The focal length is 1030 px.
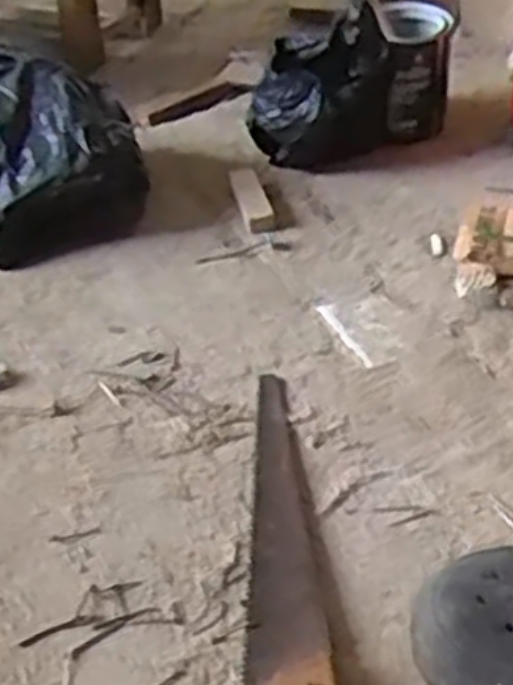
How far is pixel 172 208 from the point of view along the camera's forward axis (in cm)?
104.8

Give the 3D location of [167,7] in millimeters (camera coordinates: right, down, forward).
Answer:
(-137, -517, 1617)

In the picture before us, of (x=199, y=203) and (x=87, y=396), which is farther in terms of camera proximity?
(x=199, y=203)

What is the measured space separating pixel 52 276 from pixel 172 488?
0.319m

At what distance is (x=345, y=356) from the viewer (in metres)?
0.879

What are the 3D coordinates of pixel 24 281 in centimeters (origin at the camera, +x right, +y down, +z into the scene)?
(-22.1, -5.8, 99.6)

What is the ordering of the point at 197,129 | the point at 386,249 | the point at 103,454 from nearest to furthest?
the point at 103,454 < the point at 386,249 < the point at 197,129

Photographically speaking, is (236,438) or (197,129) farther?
(197,129)

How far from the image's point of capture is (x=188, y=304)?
0.960 metres

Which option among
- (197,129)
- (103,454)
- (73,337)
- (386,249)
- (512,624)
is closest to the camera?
(512,624)

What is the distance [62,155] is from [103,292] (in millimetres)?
139

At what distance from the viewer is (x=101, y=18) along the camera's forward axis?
1.564m

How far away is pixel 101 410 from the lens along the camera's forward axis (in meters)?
0.845

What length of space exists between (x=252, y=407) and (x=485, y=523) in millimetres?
214

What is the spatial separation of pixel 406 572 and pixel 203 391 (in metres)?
0.247

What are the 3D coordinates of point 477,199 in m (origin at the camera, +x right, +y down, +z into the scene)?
(0.237, -0.153, 1.099)

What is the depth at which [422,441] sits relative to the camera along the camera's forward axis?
796mm

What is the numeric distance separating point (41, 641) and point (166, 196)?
514mm

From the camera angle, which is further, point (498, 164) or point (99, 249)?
point (498, 164)

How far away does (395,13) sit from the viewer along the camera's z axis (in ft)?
3.651

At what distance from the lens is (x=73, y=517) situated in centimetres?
75.2

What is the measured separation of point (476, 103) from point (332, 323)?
521 mm

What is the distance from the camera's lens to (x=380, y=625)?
2.199ft
